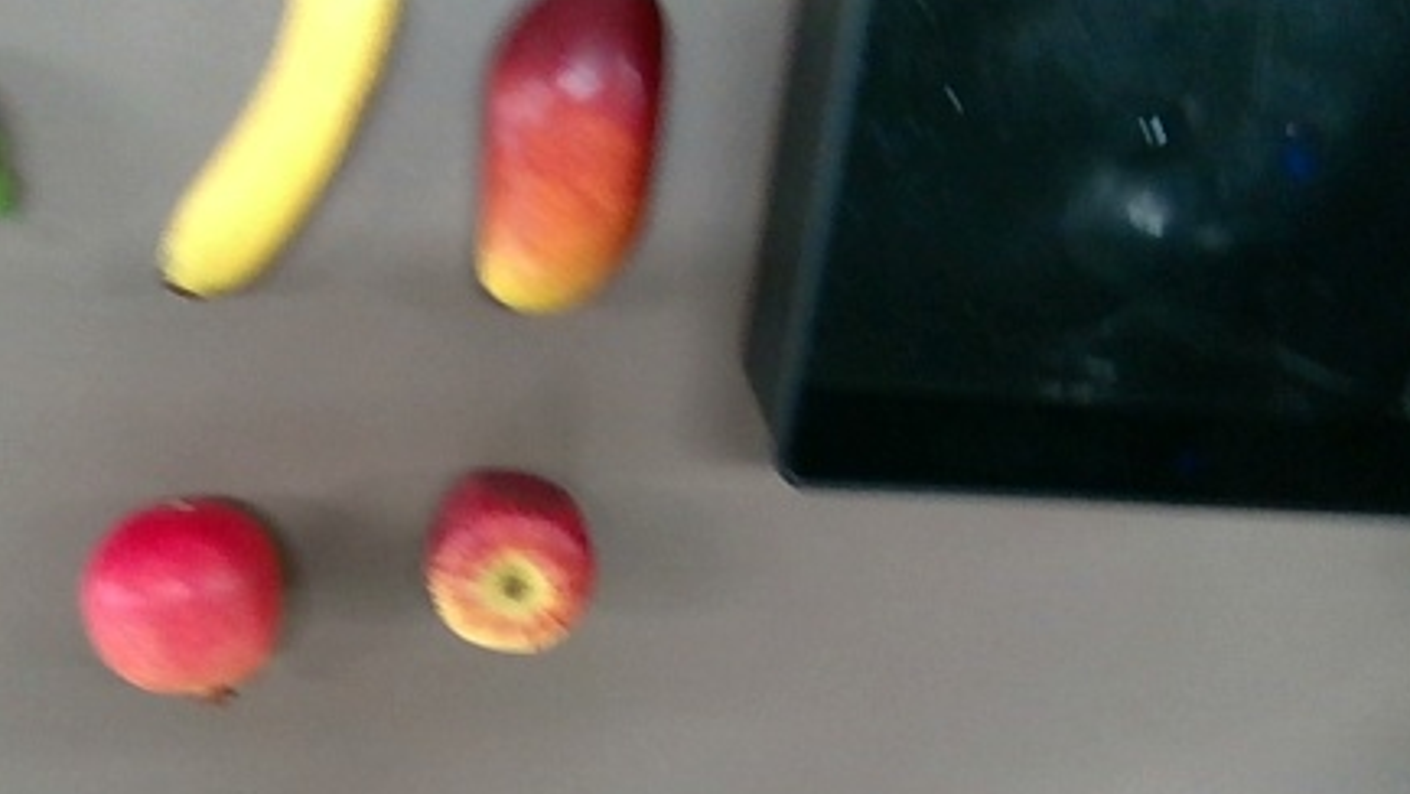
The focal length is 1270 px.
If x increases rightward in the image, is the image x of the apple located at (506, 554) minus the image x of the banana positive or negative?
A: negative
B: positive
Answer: B
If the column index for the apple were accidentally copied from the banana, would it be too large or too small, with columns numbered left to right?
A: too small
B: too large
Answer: A
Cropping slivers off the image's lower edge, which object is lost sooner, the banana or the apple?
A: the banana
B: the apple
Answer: B
